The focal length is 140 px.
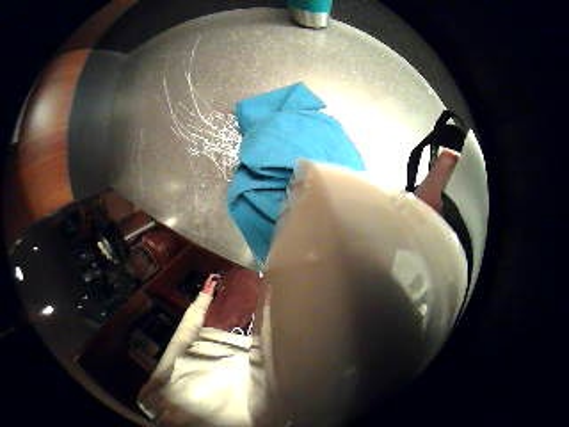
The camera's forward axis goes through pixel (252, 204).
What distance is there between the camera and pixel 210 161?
0.279m

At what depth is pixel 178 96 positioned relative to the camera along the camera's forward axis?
0.244 m

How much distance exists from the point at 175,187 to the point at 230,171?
17.1 centimetres

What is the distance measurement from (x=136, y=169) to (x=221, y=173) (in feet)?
1.101

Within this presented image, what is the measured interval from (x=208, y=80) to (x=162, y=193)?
0.314 m

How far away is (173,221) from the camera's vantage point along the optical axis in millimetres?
378

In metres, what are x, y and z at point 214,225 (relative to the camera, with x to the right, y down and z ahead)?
(-0.095, 0.052, 0.334)

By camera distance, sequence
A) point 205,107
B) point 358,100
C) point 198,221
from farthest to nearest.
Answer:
point 198,221
point 205,107
point 358,100

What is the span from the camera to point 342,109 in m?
0.177

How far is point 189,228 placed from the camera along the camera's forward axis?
0.367m

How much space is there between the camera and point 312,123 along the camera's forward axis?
0.174 metres

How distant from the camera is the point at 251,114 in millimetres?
210

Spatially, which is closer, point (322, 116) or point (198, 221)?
point (322, 116)

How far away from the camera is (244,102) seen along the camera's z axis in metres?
0.208

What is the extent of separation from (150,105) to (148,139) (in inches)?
3.86

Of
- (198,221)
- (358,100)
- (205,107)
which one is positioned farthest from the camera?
(198,221)

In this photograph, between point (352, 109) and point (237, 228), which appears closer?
point (352, 109)

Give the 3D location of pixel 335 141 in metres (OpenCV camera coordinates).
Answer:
(0.124, -0.094, 0.176)

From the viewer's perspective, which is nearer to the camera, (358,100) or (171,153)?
(358,100)

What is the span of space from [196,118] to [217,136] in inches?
2.76

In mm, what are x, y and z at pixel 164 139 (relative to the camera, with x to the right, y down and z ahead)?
(-224, -165, 292)

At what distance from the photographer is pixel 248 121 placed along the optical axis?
0.215m

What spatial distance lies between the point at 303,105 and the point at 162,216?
462 mm
